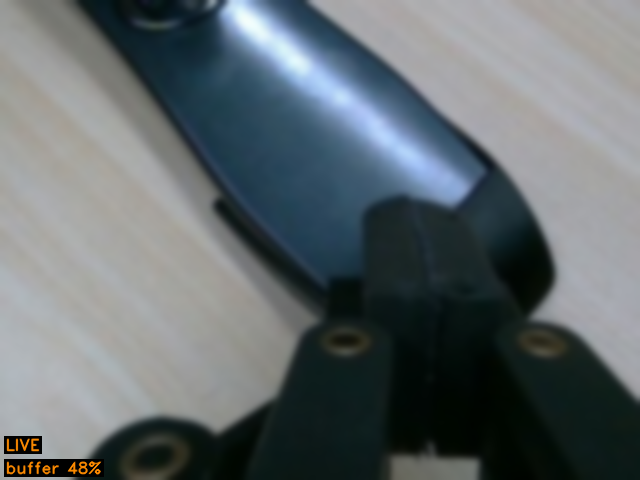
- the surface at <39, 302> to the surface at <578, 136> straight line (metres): 0.13
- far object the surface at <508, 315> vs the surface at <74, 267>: surface at <74, 267>
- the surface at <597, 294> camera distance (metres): 0.12
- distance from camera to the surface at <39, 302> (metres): 0.13
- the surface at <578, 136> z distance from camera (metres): 0.14
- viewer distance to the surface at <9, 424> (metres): 0.12
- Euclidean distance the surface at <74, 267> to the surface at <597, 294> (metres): 0.11
